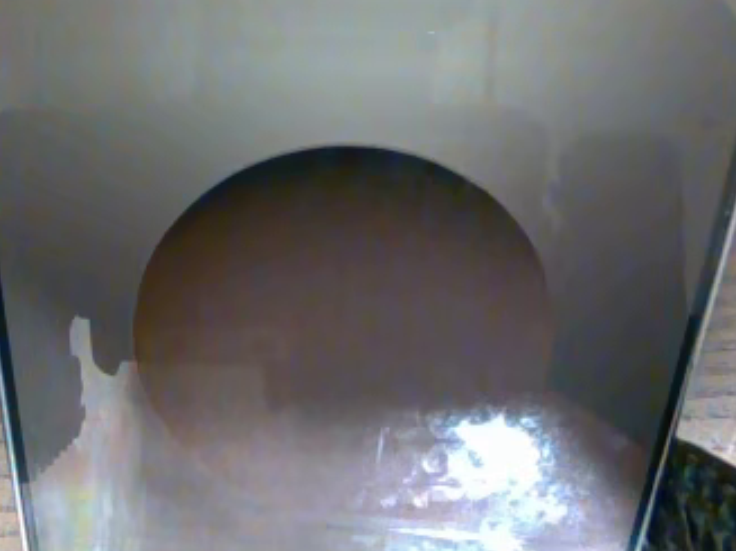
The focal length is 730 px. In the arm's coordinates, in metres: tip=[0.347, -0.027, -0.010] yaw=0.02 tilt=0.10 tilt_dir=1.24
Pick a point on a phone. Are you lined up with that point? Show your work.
Phone: pixel (368, 52)
Where the gripper would land: (288, 480)
Error right in the picture ≈ 0.007 m
Error up in the picture ≈ 0.056 m
Picture right, in the arm's axes = (cos(yaw), sin(yaw)) = (cos(0.02), sin(0.02)) = (1.000, 0.020)
Picture up, in the arm's axes = (-sin(yaw), cos(yaw)) = (-0.020, 1.000)
Move = error right * picture right + error up * picture up = 0.007 * (1.000, 0.020) + 0.056 * (-0.020, 1.000) = (0.006, 0.056) m
Target = tip + move = (0.347, -0.027) + (0.006, 0.056) = (0.353, 0.029) m
Length of the move = sqrt(0.006^2 + 0.056^2) = 0.056 m
Lined up (within 0.02 m)? 0.056 >= 0.02, so no
